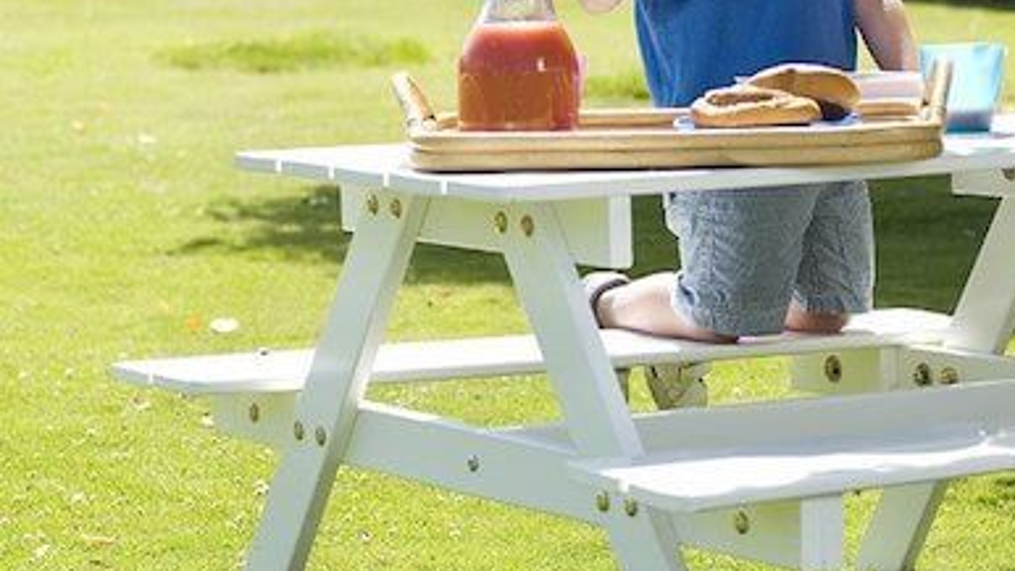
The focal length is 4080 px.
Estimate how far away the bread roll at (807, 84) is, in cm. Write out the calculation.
Endpoints: (761, 71), (854, 113)
True size ≈ 12.3 cm
Apparent size = √((854 − 761)² + (113 − 71)²) = 102 px
Distance = focal length × true size ÷ apparent size = 4080 × 12.3 ÷ 102 = 492.0 cm
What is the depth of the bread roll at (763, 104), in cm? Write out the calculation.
Endpoints: (689, 109), (819, 106)
True size ≈ 15.1 cm
Apparent size = √((819 − 689)² + (109 − 106)²) = 130 px
Distance = focal length × true size ÷ apparent size = 4080 × 15.1 ÷ 130 = 473.9 cm
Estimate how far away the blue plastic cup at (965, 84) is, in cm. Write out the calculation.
Endpoints: (962, 42), (962, 134)
True size ≈ 11.9 cm
Apparent size = 134 − 42 = 92 px
Distance = focal length × true size ÷ apparent size = 4080 × 11.9 ÷ 92 = 527.7 cm
